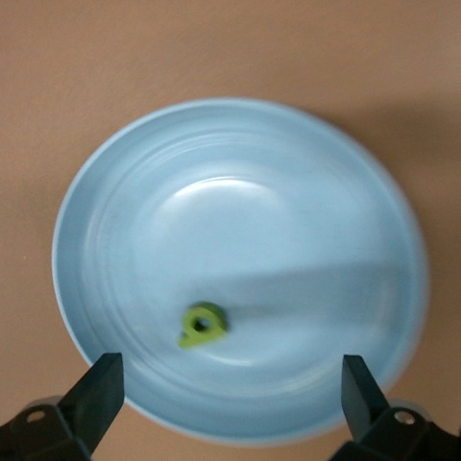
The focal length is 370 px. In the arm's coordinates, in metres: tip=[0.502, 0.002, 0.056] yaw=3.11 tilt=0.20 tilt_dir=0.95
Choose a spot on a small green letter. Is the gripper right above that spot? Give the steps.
Small green letter: at (204, 324)
Where the gripper would land: (249, 312)
Offset right in the image ≈ -0.029 m
Offset up in the image ≈ -0.008 m
Image right, in the arm's axes = (cos(yaw), sin(yaw)) = (cos(3.11), sin(3.11)) = (-1.000, 0.032)
Image up, in the arm's axes = (-sin(yaw), cos(yaw)) = (-0.032, -1.000)
Move = offset right × image right + offset up × image up = -0.029 × (-1.000, 0.032) + (-0.008) × (-0.032, -1.000) = (0.029, 0.007) m
New position = tip + move = (0.502, 0.002) + (0.029, 0.007) = (0.531, 0.009) m
Length of the move = √(0.029² + 0.007²) = 0.030 m
Lined up (within 0.02 m)? 0.030 ≥ 0.02, so no
